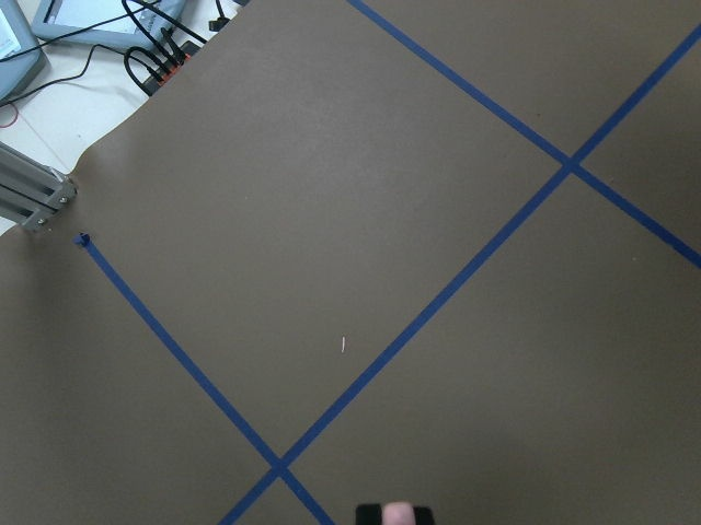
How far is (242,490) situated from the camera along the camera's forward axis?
464mm

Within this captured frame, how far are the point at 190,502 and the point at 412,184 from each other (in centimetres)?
36.9

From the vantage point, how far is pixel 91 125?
0.711 m

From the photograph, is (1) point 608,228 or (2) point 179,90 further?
(2) point 179,90

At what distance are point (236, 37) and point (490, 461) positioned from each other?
51.9cm

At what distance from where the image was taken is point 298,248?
1.670 feet

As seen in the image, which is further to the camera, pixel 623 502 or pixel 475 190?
pixel 475 190

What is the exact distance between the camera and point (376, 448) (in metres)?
0.452

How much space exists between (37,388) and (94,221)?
0.606ft

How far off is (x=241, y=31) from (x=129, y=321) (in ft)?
1.142

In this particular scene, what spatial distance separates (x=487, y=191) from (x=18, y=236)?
515 millimetres

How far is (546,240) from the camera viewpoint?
0.468 metres

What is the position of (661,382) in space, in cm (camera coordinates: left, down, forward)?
(-25.9, 10.2, 42.4)

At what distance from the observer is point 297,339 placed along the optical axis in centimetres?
48.8

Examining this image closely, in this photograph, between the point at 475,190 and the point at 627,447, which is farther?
the point at 475,190

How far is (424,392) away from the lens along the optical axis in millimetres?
456

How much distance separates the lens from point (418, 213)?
1.625 ft

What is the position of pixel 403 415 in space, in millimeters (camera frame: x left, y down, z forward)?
(-46, 139, 454)

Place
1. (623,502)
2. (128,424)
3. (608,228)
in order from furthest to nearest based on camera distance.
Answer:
(128,424)
(608,228)
(623,502)

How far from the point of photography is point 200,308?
20.16 inches

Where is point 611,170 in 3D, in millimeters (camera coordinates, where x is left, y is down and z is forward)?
(-242, -85, 472)

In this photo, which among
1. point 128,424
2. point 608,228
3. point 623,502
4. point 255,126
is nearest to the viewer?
point 623,502

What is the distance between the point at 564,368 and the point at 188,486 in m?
0.359
